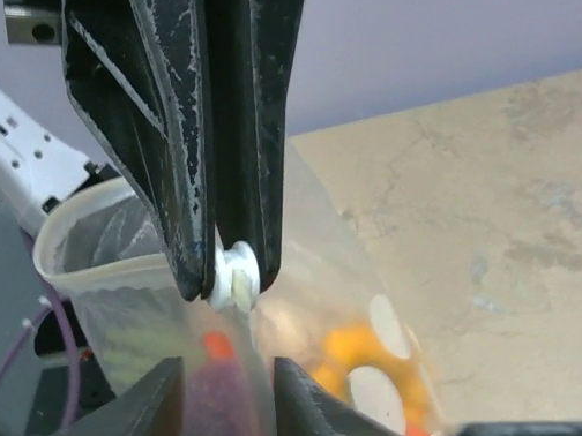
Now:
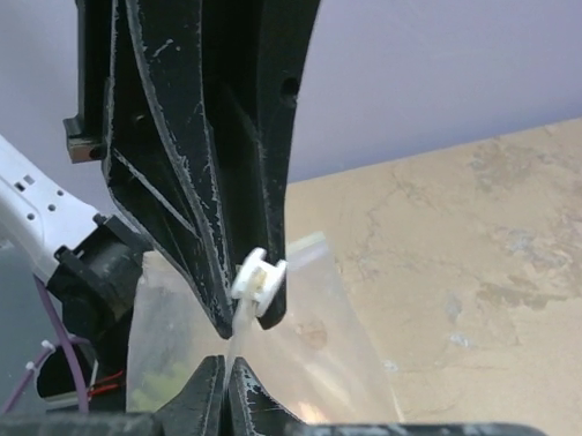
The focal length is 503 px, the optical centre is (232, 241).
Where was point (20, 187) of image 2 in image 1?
[2, 130]
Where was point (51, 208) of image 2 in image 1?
[37, 154]
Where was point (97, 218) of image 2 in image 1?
[89, 166]
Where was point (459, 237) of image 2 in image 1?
[488, 190]
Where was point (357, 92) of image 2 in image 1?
[380, 31]
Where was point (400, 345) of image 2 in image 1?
[417, 308]
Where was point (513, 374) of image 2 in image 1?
[543, 342]
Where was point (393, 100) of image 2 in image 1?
[420, 40]
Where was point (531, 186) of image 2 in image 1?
[573, 134]
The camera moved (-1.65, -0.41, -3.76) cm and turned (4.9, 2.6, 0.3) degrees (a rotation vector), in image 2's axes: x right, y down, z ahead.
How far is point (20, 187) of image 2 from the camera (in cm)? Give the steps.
In image 1: (2, 130)
Lens distortion: small
Corrected for the turn = (2, 130) rotated by (-4.9, -2.6, -0.3) degrees = (-23, 174)
Disparity in x = -23 - 20 = -43 px
Pixels from centre = -23 - 232 = -255 px
Depth = (focal length * move right - pixels from centre * move ahead) / disparity = (503 * (-1.65) - (-255) * (-3.76)) / (-43) = (-829.95 - 958.8) / (-43) = -1788.75 / (-43) = 41.6 cm
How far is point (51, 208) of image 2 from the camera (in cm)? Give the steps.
In image 1: (37, 154)
Lens distortion: small
Corrected for the turn = (37, 154) rotated by (-4.9, -2.6, -0.3) degrees = (12, 198)
Disparity in x = 12 - 51 = -39 px
Pixels from centre = 12 - 232 = -220 px
Depth = (focal length * move right - pixels from centre * move ahead) / disparity = (503 * (-1.65) - (-220) * (-3.76)) / (-39) = (-829.95 - 827.2) / (-39) = -1657.15 / (-39) = 42.5 cm
